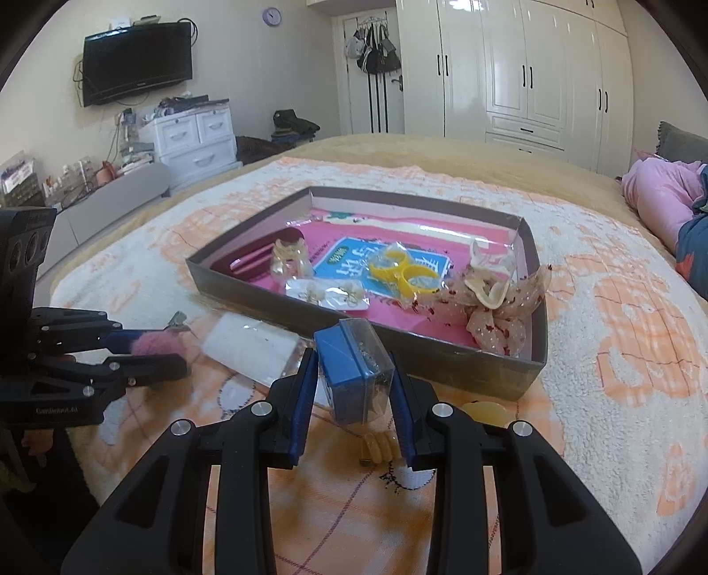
<question>What is the distance between the camera and the small blue case at pixel (356,369)? Reply in plain English.</question>
<answer>Somewhere near 9.6 centimeters.</answer>
<question>what's the real distance the small blue case at pixel (356,369) to pixel (433,318)
Reply in plain English.</question>
<answer>Just about 9.9 centimeters.</answer>
<question>Of pixel (356,62) and pixel (335,404), which is a longer way from the camera? Reply in plain English.</question>
<answer>I think pixel (356,62).</answer>
<question>quick q: pixel (182,348) under 6.5 centimeters from the cam?</question>
<answer>No.</answer>
<question>Estimate, in the real 3D scene, the distance from pixel (407,435) to pixel (436,298). Reply in plain English.</question>
<answer>Estimated: 12.3 centimeters.</answer>
<question>Quick one: depth of pixel (436,298)? Reply in plain English.</question>
<answer>Maybe 18.0 centimeters.</answer>
<question>Find the distance between pixel (407,435) and the camera. Reply in plain English.</question>
<answer>Roughly 7.1 centimeters.</answer>
<question>Calculate the distance from pixel (245,376) to pixel (356,62). Reply in plain English.</question>
<answer>Just about 355.6 centimeters.</answer>
